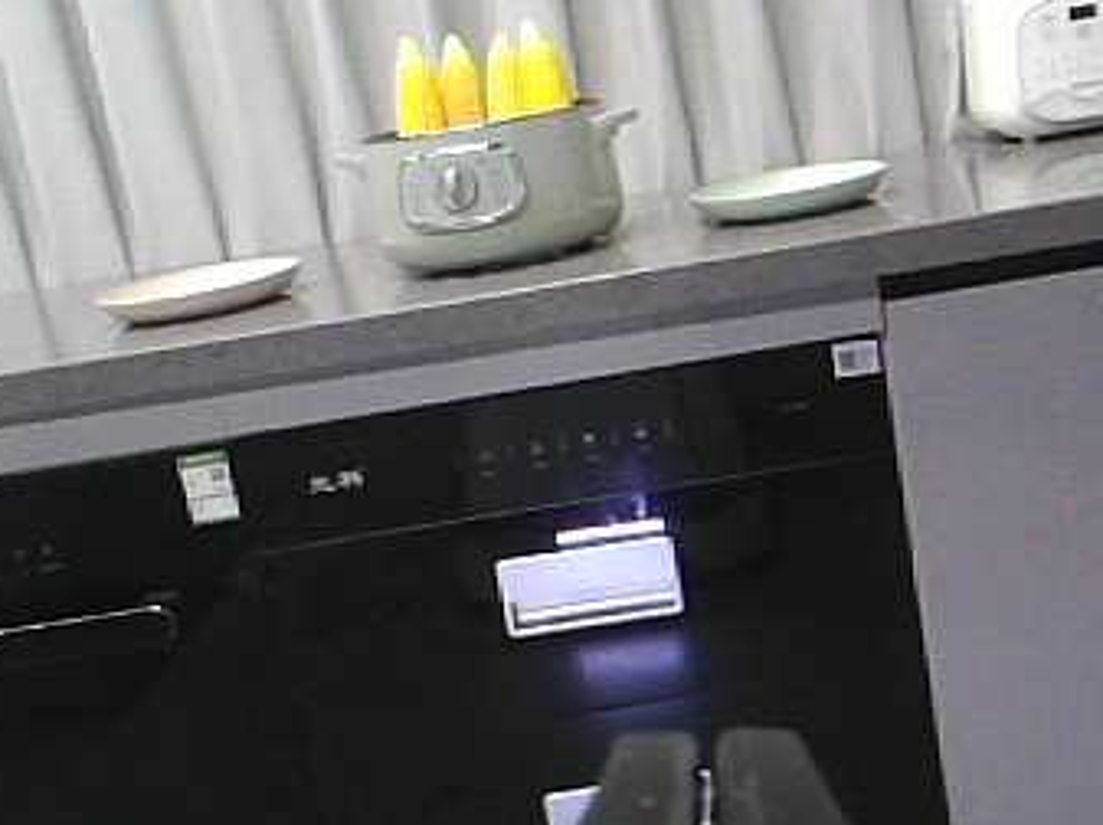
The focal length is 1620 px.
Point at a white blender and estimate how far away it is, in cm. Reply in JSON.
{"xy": [1055, 8], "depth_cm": 174.9}
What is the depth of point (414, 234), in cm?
151.7
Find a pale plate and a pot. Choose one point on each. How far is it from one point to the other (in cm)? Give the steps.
Pale plate: pixel (211, 286), depth ≈ 155.5 cm
Pot: pixel (508, 188), depth ≈ 149.0 cm
Offset in the image plane ≈ 30.5 cm
Depth offset = 155.5 - 149.0 = 6.5 cm
Straight-line distance = sqrt(offset in the image plane^2 + depth offset^2) = sqrt(30.5^2 + 6.5^2) = 31.2 cm
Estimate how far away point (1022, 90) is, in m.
1.78
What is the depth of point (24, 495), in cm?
146.3
